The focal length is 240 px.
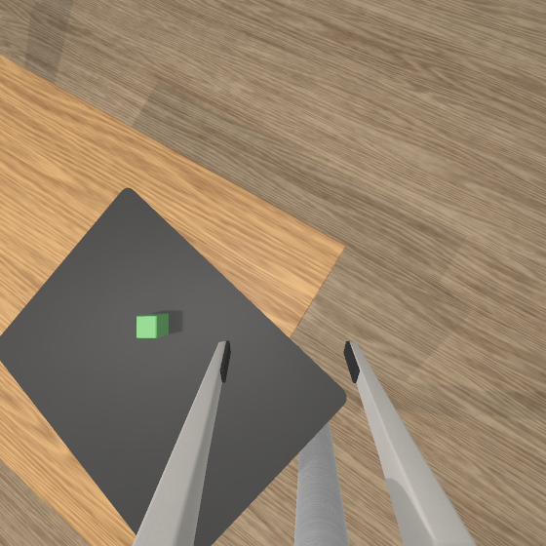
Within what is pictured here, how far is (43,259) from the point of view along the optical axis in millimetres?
446

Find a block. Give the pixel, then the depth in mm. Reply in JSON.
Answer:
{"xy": [152, 326], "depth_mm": 368}

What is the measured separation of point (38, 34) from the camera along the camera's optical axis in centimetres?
137.0

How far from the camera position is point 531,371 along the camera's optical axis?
35.90 inches

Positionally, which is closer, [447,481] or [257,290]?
[257,290]

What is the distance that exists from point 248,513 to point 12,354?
112.0 cm

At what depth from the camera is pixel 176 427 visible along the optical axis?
38.7cm

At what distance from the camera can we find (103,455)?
40.2cm

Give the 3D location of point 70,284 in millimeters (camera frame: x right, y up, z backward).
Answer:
(-366, -20, -434)

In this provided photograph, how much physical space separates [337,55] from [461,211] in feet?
2.943

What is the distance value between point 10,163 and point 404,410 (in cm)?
139.0

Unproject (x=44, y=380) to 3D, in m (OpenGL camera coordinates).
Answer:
(-0.408, -0.192, -0.428)

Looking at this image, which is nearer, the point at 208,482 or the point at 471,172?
the point at 208,482

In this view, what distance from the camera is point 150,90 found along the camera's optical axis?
1238 millimetres

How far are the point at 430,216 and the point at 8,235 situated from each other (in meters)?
1.295

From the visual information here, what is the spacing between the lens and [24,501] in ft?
3.883

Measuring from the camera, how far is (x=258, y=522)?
1018 millimetres

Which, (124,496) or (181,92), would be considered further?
(181,92)
